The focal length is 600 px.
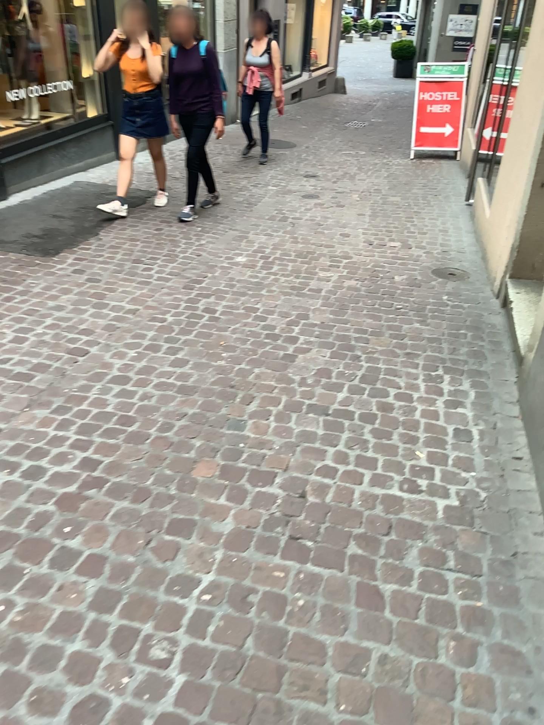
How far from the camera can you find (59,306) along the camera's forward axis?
360cm

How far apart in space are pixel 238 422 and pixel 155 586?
0.91 m

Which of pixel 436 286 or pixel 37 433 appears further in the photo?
pixel 436 286

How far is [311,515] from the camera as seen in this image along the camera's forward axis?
2.10 m

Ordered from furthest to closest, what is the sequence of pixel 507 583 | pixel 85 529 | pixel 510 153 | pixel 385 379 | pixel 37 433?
pixel 510 153 > pixel 385 379 > pixel 37 433 > pixel 85 529 > pixel 507 583

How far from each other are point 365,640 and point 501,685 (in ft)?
1.17

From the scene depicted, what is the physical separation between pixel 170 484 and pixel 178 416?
44 cm

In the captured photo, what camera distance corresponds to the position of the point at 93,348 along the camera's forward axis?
10.3 ft

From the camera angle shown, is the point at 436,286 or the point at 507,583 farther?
the point at 436,286

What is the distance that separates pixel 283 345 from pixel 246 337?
0.72 feet

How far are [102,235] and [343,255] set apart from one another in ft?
6.16

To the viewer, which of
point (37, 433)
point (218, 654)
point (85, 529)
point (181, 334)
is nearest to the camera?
point (218, 654)

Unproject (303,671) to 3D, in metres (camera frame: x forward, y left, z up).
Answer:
(1.57, -0.08, -0.82)

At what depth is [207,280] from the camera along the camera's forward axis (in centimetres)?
403

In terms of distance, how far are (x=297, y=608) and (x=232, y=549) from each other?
0.31m

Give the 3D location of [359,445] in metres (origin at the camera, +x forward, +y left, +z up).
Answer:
(2.47, -0.36, -0.37)

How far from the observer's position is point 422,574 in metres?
1.87

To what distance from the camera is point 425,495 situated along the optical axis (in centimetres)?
220

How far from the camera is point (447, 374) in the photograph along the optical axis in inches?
117

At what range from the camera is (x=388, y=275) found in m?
4.25

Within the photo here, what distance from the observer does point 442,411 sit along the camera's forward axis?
2693 mm

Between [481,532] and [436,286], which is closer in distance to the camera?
[481,532]

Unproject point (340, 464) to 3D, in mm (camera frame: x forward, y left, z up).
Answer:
(2355, -270, -429)
